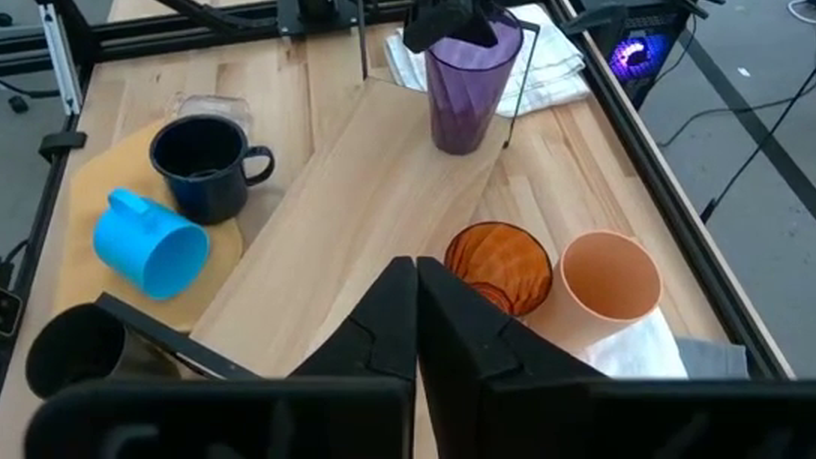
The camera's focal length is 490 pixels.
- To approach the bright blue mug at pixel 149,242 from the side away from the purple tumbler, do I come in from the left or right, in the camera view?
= left
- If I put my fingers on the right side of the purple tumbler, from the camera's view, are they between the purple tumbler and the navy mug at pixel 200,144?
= no
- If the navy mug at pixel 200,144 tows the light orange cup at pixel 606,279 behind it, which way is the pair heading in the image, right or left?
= left
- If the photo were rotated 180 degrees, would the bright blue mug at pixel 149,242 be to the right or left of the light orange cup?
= right
